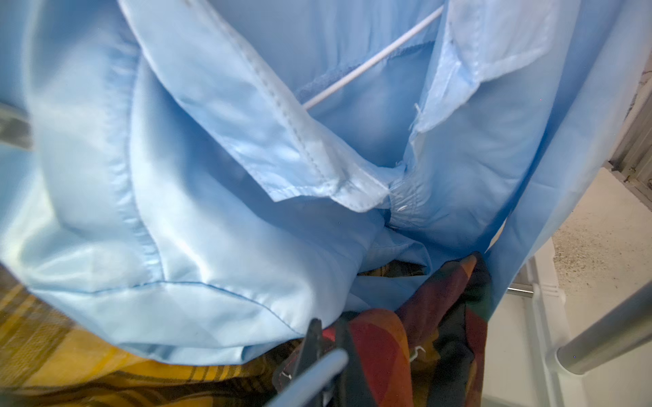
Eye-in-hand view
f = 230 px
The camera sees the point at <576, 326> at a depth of 29.8 centimetres.
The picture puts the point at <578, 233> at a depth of 36.9 centimetres.
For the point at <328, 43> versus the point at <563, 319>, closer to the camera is the point at <328, 43>.
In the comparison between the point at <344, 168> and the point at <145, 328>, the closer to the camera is the point at <344, 168>.
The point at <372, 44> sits 13.6 centimetres from the camera.
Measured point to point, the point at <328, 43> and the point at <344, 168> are 7.3 centimetres apart.
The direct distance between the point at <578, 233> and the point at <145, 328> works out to 56.1 centimetres.
